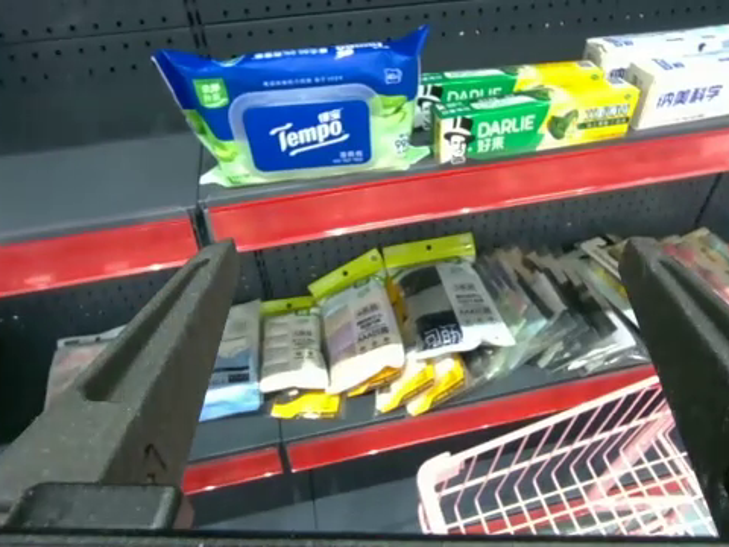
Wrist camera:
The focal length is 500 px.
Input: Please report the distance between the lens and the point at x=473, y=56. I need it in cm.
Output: Roughly 65 cm.
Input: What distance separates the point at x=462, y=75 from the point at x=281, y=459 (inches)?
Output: Roughly 24 in in a straight line.
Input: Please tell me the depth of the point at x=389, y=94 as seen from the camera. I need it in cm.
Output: That's 38 cm.
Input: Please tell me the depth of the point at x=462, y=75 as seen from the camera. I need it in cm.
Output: About 45 cm.
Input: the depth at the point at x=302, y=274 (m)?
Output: Maybe 0.87 m.
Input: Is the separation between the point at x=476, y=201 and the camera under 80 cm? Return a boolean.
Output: true
